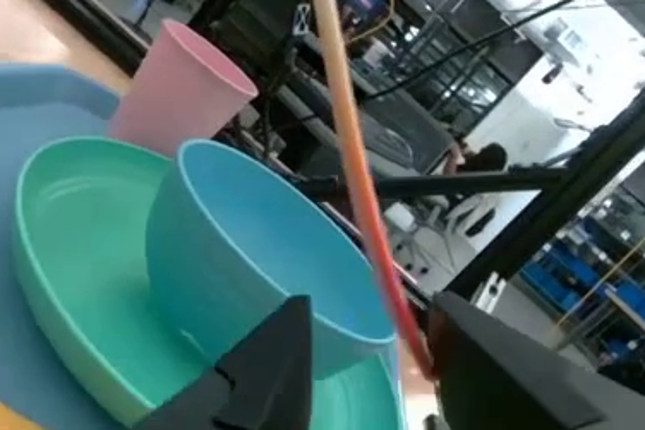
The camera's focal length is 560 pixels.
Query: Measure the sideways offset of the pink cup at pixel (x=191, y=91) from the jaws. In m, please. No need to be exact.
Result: 0.10 m to the left or so.
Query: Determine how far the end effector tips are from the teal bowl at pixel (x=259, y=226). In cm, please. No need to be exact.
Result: It's 26 cm.
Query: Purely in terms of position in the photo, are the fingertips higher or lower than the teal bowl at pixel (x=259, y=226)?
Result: In the photo, the fingertips appear lower than the teal bowl at pixel (x=259, y=226).
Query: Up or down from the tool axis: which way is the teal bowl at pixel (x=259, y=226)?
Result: It's down in the gripper's frame.
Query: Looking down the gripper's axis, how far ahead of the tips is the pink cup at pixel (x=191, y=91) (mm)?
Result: Estimated 288 mm.
